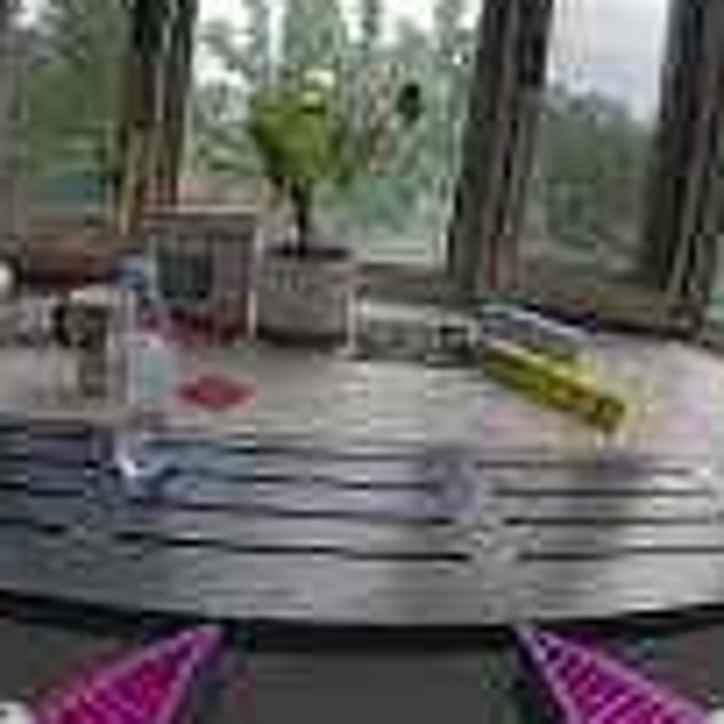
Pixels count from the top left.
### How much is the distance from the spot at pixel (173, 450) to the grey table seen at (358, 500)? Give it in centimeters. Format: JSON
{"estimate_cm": 21.7}

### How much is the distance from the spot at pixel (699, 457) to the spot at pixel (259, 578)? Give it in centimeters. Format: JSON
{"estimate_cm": 65.0}

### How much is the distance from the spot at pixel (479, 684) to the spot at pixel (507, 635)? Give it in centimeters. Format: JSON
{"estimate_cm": 5.5}

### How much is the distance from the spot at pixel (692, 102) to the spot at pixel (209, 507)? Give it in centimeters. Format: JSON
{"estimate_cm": 143.5}

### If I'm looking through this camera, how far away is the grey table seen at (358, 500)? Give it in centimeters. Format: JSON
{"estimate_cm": 61.4}

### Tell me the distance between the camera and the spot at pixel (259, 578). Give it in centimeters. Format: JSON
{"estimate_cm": 48.6}

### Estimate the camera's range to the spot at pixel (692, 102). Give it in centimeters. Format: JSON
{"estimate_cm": 128.6}

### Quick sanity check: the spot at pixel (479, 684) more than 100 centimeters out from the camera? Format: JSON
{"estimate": false}

